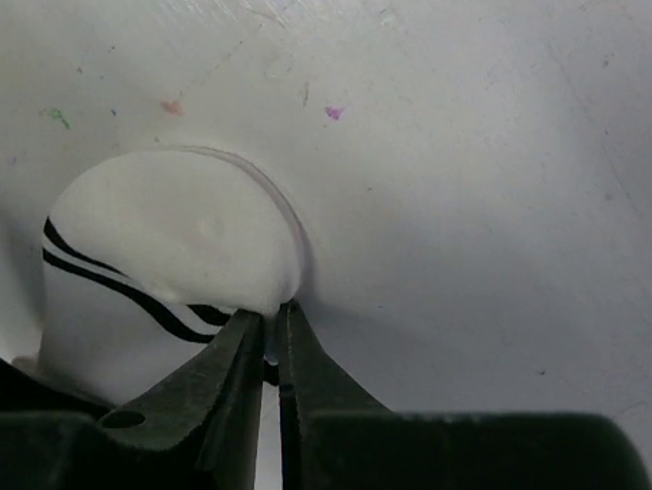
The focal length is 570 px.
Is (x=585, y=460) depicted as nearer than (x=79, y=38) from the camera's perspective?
Yes

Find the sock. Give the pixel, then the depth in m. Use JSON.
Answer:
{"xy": [165, 245], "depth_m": 0.152}

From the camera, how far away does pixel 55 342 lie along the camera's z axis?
0.666 feet

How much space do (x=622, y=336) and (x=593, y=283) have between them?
0.013 m

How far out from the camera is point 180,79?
0.413 ft

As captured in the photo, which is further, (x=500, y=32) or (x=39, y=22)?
(x=39, y=22)

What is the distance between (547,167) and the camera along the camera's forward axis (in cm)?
10.4

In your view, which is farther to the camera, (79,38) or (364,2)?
(79,38)

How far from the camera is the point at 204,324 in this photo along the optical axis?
163 millimetres

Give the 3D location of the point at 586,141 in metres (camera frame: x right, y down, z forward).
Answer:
(0.045, -0.018, 0.099)

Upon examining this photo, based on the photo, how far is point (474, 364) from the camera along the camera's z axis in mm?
134

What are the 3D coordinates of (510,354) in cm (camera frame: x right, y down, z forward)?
(4.1, 2.4, 12.8)

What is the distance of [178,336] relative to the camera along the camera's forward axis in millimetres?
173

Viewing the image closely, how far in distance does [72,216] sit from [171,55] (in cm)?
6.4

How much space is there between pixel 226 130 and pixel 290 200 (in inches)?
0.86

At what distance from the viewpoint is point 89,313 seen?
0.184m

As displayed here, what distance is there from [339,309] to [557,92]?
0.235 feet

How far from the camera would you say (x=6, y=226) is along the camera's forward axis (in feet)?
0.609
